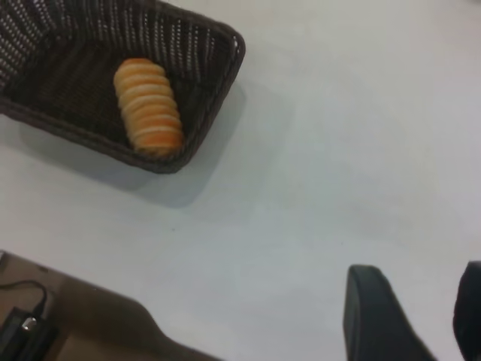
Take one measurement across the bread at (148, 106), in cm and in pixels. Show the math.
True size ≈ 6.3 cm
Endpoints: (121, 115), (175, 99)
Size in the image = √((175 − 121)² + (115 − 99)²) = 56 px
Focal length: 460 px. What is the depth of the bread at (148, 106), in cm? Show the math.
Depth = focal length × true size / size in the image = 460 × 6.3 / 56 = 51.8 cm
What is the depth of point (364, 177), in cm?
55.0
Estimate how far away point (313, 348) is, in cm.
46.5
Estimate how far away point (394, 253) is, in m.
0.511
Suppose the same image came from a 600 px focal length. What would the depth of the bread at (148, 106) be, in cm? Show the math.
Depth = focal length × true size / size in the image = 600 × 6.3 / 56 = 67.5 cm
